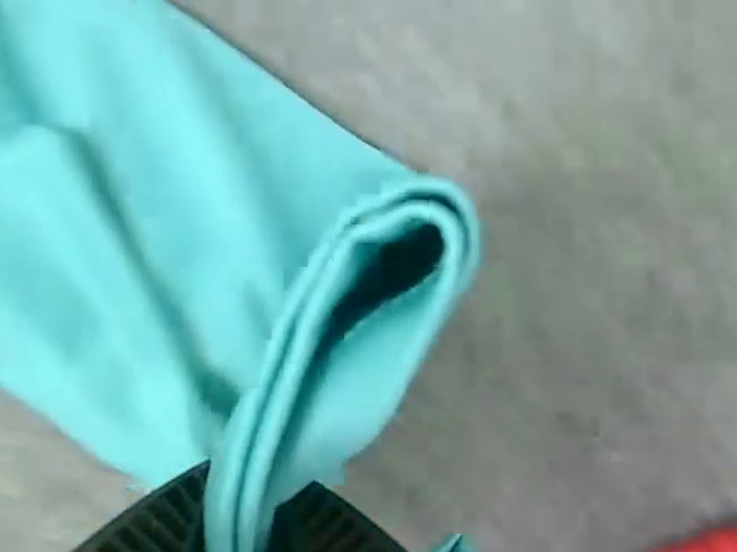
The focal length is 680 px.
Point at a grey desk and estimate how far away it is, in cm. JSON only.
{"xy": [617, 228], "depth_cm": 24.3}
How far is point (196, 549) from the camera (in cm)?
11.0
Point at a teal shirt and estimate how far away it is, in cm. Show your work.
Position in the image: (88, 228)
Edges: (17, 396), (307, 103)
Apparent span = √((307 - 17)² + (396 - 103)²) = 412 px
True span ≈ 13.7 cm
Depth = focal length · true span / apparent span = 680 · 13.7 / 412 = 22.6 cm
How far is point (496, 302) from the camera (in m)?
0.246
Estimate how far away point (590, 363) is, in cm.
25.6
